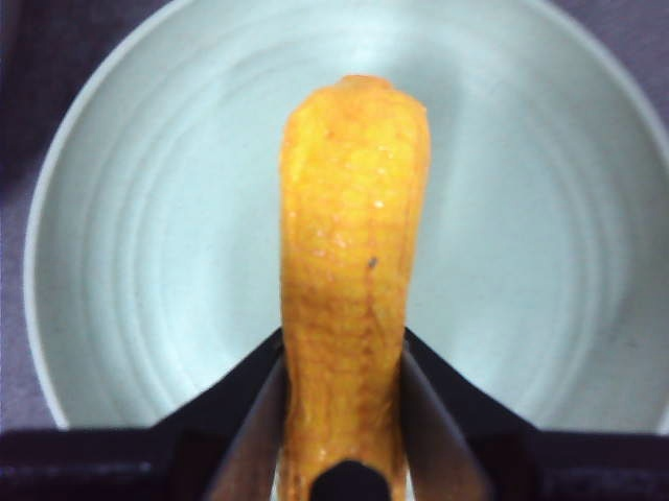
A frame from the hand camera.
Camera-to-plate at 545,209 range? I need it in cm.
=> 16.6
What's the depth to pixel 626,278? I need it in cm.
=> 15.9
Tell me the distance from the camera to pixel 136,44. I need it in cm.
=> 14.2
What depth does the camera see the cob at 353,261 at? I need it in cm.
=> 9.6
Would you say pixel 89,45 lies more than 31 cm from where the camera is?
=> No
What is the depth value of pixel 129,392? I need it in cm.
=> 15.5
Next, the distance between the plate at 545,209 and the cob at 353,261. I need it in cm.
=> 9.9
